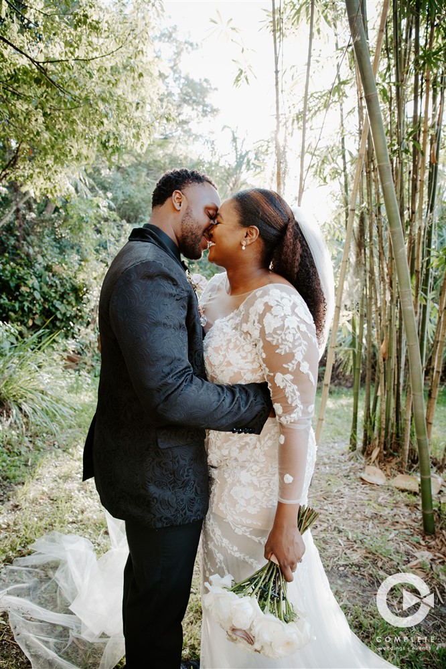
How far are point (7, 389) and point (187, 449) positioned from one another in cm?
355

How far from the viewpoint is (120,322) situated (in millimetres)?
1236

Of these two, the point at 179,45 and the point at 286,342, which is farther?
the point at 179,45

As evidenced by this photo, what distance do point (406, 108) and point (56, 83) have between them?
2.61 m

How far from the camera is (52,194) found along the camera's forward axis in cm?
383

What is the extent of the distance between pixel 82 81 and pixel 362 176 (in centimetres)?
244

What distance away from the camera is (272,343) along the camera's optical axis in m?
1.37

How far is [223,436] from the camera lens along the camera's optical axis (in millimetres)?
1547

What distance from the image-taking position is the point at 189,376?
1.27 metres

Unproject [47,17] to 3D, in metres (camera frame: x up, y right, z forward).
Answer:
(2.38, -1.31, 3.22)

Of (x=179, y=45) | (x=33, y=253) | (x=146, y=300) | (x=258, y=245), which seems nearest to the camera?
(x=146, y=300)

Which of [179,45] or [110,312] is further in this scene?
[179,45]

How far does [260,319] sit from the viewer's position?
1.40 m

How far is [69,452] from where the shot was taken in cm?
429

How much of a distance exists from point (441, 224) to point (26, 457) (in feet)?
13.5

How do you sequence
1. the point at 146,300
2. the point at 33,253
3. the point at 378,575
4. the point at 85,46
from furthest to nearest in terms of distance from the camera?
the point at 33,253, the point at 85,46, the point at 378,575, the point at 146,300

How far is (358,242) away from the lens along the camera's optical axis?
152 inches

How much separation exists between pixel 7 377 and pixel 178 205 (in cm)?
361

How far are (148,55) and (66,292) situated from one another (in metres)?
4.24

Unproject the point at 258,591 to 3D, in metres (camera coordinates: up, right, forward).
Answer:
(-0.77, 0.11, 1.29)

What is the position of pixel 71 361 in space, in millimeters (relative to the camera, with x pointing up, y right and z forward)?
(-451, -2509, 7156)

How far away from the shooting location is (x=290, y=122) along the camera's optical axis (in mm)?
3693

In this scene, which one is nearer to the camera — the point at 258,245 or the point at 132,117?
the point at 258,245
